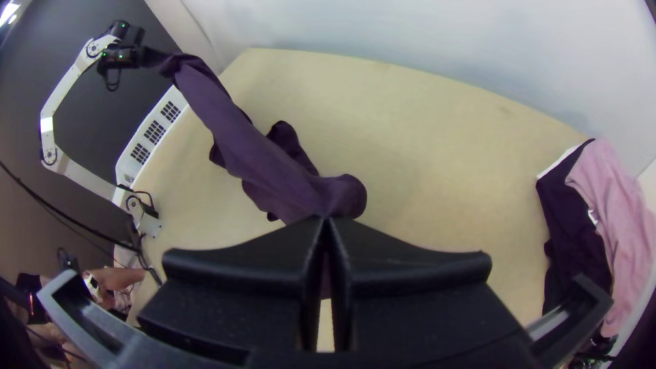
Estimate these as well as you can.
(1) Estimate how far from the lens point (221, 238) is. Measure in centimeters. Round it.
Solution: It's roughly 42 cm from the lens.
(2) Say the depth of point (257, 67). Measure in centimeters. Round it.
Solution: Maybe 72 cm.
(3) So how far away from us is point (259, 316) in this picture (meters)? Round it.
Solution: Approximately 0.03 m.
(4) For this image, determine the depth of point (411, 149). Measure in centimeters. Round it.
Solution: Approximately 40 cm.
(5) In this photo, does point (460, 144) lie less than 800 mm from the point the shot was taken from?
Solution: Yes
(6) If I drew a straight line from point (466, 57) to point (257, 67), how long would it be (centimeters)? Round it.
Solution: About 62 cm, straight-line.
